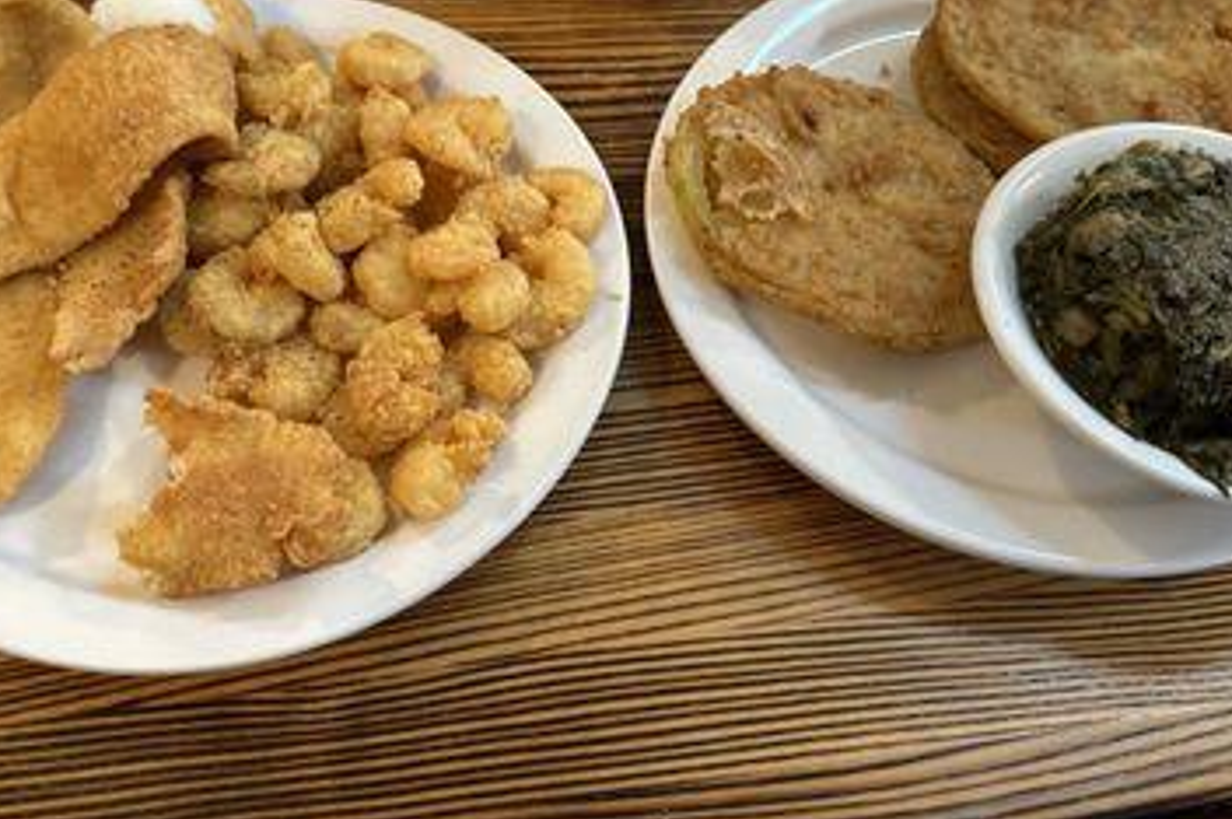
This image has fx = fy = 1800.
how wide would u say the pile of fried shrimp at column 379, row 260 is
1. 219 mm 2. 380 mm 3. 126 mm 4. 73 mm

3. 126 mm

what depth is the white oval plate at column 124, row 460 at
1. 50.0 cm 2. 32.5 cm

1. 50.0 cm

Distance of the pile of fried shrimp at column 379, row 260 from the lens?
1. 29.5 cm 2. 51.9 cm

2. 51.9 cm

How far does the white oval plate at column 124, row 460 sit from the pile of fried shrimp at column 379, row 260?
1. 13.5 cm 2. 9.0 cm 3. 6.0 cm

2. 9.0 cm

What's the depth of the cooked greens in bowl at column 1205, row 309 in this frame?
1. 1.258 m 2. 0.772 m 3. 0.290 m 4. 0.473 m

4. 0.473 m

